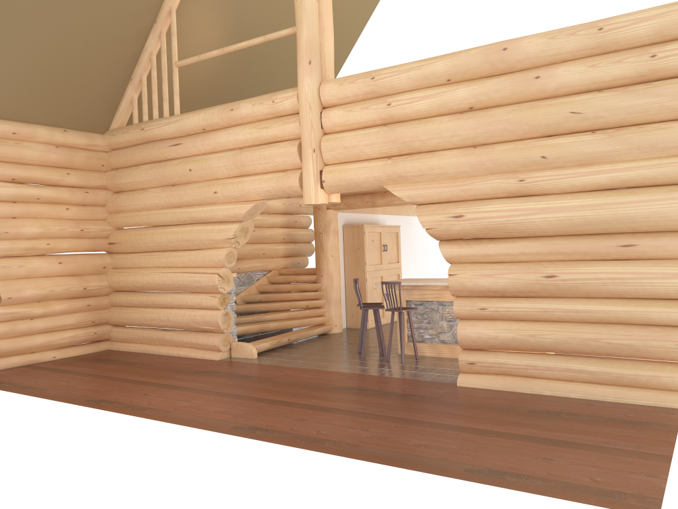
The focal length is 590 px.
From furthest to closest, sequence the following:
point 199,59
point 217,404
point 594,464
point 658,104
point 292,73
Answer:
1. point 292,73
2. point 199,59
3. point 217,404
4. point 658,104
5. point 594,464

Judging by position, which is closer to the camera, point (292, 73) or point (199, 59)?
point (199, 59)

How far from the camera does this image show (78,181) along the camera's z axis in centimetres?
1144

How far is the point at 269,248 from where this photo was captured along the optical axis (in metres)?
13.4

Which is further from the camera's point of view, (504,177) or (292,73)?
(292,73)

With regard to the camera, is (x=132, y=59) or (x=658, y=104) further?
(x=132, y=59)

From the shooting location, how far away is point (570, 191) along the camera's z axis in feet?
23.6

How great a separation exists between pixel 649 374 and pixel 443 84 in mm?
4490

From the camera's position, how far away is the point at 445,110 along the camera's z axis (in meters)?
8.06

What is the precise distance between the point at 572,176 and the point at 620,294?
150cm

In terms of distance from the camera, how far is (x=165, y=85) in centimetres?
1123

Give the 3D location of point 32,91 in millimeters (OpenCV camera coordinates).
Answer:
(-5432, -2889, 10393)

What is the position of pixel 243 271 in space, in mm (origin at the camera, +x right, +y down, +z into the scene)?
(-2070, 368, 12789)

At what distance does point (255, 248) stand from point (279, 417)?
22.0 feet

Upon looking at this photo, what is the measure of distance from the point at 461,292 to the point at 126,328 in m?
7.24

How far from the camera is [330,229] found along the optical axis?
1310 centimetres

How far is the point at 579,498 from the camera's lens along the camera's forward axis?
14.2ft

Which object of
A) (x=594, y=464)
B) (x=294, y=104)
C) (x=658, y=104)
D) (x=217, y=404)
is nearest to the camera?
(x=594, y=464)

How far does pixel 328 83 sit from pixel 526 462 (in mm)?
6182

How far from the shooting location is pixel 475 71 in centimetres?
778

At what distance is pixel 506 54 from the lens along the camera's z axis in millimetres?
7473

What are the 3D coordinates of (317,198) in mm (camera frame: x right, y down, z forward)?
(-333, -865, 9078)

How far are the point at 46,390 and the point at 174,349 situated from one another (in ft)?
9.02
